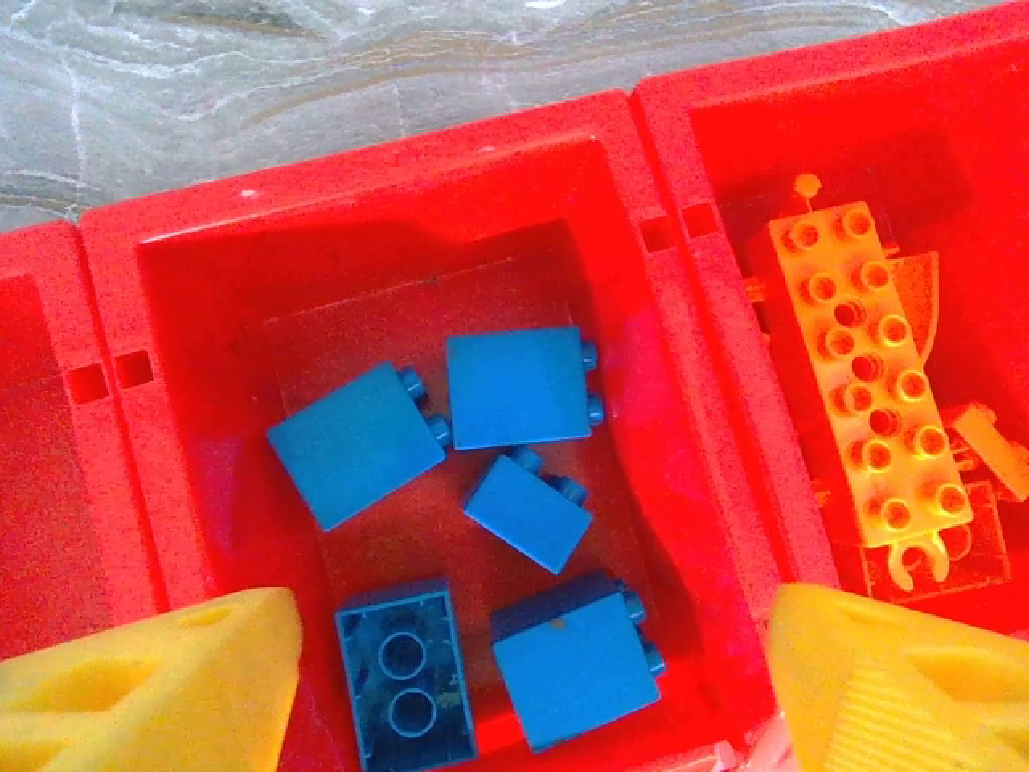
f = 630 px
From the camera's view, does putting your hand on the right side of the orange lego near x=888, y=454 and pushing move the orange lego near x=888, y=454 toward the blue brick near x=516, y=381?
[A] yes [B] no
A
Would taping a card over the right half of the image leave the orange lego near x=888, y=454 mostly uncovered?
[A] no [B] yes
A
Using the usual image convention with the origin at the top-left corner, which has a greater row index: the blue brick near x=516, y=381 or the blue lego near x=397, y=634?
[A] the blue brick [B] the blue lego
B
